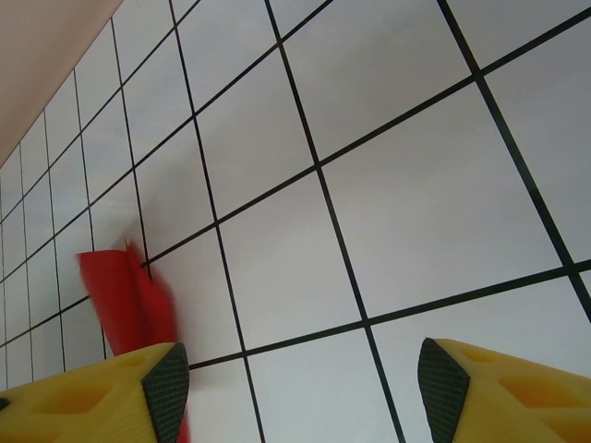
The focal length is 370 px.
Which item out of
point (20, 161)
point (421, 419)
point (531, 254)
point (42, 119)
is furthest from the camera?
point (20, 161)

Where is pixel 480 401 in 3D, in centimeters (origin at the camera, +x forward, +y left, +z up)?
(6.3, -3.3, -3.1)

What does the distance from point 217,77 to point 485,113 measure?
209mm

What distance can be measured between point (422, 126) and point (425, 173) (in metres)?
0.026

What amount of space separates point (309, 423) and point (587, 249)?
0.572 ft

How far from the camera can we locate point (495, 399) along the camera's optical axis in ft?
0.202

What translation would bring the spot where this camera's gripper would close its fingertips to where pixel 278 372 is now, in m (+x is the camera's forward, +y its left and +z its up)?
(0.147, 0.013, -0.062)

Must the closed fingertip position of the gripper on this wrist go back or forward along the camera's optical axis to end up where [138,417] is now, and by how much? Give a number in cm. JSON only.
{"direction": "back", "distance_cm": 2.5}

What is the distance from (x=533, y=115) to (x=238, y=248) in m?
0.195

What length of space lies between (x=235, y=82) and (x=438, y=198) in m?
0.186

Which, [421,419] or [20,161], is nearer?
[421,419]

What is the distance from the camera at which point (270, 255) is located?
25.1 centimetres

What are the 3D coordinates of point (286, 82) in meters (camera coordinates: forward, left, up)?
(0.253, 0.006, 0.099)

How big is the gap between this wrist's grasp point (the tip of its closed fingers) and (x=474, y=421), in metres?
0.041

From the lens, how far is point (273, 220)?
251 mm

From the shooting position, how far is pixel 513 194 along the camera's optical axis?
0.167 meters

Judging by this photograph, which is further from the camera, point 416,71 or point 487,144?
point 416,71

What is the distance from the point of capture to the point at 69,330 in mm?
427

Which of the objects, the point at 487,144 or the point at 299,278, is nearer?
the point at 487,144

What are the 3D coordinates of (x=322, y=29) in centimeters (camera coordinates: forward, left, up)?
(23.8, -1.8, 12.8)

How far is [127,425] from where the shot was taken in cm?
6.3

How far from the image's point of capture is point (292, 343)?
23.5 cm

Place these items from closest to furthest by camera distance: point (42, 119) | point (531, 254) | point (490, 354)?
point (490, 354), point (531, 254), point (42, 119)

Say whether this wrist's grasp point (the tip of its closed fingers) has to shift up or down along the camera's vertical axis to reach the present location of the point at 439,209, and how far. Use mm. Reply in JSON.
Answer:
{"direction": "up", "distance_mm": 43}

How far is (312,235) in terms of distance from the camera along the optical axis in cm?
23.1

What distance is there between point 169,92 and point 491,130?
0.278 m

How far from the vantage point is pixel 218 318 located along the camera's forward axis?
0.277m
